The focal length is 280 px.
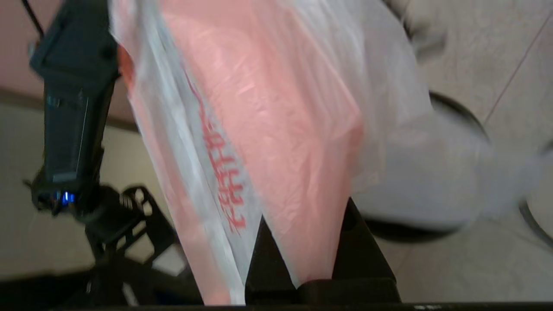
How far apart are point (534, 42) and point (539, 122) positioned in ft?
0.593

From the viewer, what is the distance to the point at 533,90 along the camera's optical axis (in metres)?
0.566

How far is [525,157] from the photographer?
1.828ft

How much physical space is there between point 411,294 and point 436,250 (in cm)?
12.1

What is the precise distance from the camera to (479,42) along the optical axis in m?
0.654

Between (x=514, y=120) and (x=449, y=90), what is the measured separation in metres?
0.149

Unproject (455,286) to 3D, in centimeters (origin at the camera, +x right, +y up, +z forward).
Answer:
(38.5, -28.0, 59.4)

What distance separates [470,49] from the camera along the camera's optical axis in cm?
66.2

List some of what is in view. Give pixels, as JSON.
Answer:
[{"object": "new bag", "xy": [268, 112]}, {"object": "bin", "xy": [458, 112]}]

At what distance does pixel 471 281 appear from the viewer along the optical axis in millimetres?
579

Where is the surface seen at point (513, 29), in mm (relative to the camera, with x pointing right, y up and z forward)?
(534, 290, 622)

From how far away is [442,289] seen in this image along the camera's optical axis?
0.607 m

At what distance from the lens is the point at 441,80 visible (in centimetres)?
68.6

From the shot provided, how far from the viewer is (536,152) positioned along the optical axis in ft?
1.796

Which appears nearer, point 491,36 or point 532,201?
point 532,201

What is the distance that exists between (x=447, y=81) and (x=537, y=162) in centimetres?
25.7

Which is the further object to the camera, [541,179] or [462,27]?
[462,27]
